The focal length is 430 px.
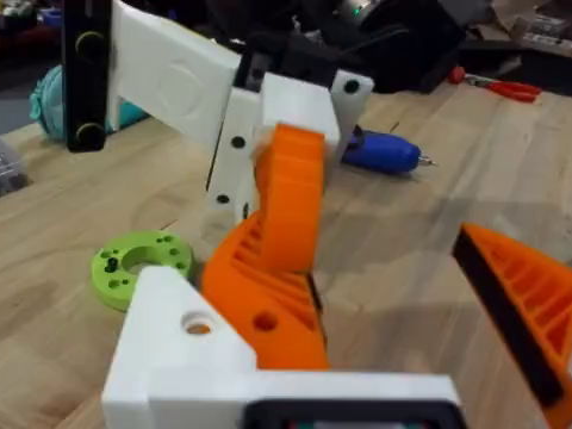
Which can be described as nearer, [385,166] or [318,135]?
[318,135]

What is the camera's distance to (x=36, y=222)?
43.5 centimetres

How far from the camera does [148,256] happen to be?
1.293 ft

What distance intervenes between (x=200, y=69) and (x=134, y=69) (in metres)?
0.052

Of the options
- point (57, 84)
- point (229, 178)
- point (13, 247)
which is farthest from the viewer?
point (57, 84)

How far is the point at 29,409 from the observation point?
0.921 feet

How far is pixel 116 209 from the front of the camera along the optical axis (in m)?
0.466

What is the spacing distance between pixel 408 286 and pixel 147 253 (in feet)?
0.799

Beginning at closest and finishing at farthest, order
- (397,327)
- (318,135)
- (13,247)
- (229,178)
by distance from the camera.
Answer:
(318,135)
(229,178)
(397,327)
(13,247)

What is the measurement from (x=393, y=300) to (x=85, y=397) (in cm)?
26.2

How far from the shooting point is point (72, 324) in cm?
33.8

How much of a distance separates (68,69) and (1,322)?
0.695 feet

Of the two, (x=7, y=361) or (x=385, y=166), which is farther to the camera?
(x=385, y=166)

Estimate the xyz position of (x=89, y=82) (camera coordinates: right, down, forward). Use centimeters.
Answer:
(-12.7, -8.6, 27.4)

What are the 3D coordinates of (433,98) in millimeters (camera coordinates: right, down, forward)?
(260, -206, 796)

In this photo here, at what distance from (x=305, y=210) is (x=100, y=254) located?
0.283 meters

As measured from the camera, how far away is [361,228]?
0.476 meters

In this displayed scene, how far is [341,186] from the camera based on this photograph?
539 mm

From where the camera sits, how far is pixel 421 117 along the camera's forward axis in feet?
2.375

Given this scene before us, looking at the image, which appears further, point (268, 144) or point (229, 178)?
point (229, 178)

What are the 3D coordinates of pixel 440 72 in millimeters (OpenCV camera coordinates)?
(279, -259, 816)

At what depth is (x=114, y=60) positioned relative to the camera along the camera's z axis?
26.7 cm

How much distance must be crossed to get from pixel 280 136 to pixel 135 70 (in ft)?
0.476
